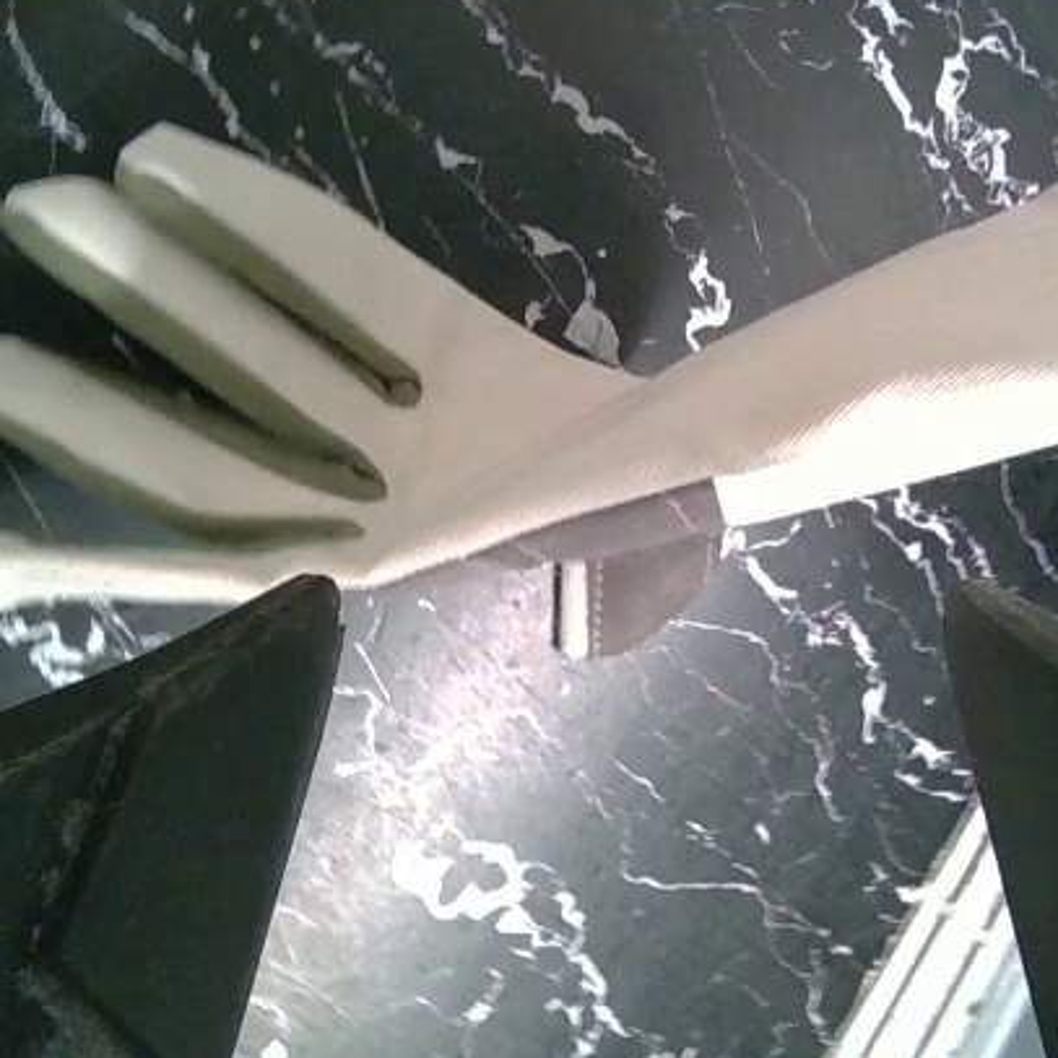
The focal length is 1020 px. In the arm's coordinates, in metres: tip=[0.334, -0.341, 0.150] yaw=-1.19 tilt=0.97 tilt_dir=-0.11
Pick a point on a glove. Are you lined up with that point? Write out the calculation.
Glove: pixel (409, 438)
Where the gripper would land if lowered straight down: (390, 531)
Gap right in the image: about 0.009 m
Gap up in the image: about 0.021 m
Image right, in the arm's axes = (cos(yaw), sin(yaw)) = (cos(-1.19), sin(-1.19)) = (0.372, -0.928)
Image up, in the arm's axes = (-sin(yaw), cos(yaw)) = (0.928, 0.372)
Move = gap right * image right + gap up * image up = 0.009 * (0.372, -0.928) + 0.021 * (0.928, 0.372) = (0.023, -0.001) m
Goal = tip + move = (0.334, -0.341) + (0.023, -0.001) = (0.357, -0.342) m
Distance to move = sqrt(0.023^2 + (-0.001)^2) = 0.023 m
Lined up (within 0.02 m)? 0.023 >= 0.02, so no
